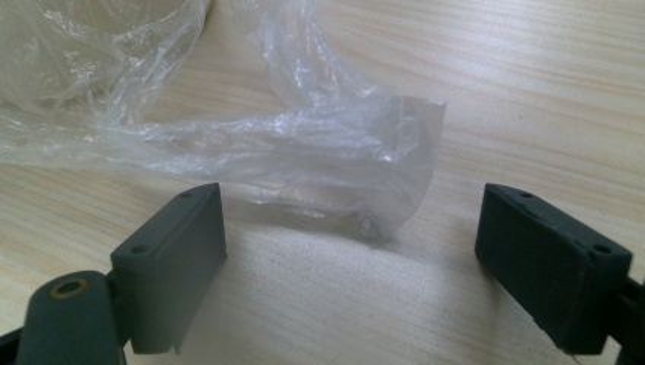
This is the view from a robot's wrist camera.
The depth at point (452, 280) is 4.2 in.
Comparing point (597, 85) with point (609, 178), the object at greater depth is point (597, 85).
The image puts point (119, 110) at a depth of 4.8 in.
